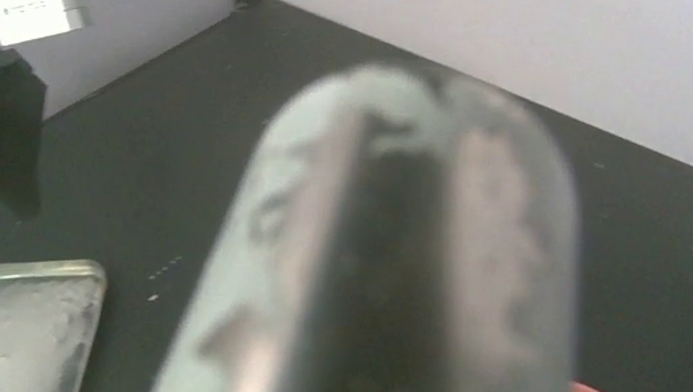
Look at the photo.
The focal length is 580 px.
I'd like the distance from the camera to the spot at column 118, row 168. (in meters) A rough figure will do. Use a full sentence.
From where the picture was taken, the spot at column 118, row 168 is about 0.56 meters away.
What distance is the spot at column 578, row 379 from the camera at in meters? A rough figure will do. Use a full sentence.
The distance between the lens and the spot at column 578, row 379 is 0.40 meters.
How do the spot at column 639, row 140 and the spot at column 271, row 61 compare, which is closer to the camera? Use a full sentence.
Looking at the spot at column 639, row 140 and the spot at column 271, row 61, what sits nearer the lens is the spot at column 639, row 140.
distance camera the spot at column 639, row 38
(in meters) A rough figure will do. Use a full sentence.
In camera coordinates, the spot at column 639, row 38 has a depth of 0.52 meters.
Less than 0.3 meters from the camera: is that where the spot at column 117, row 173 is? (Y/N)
N
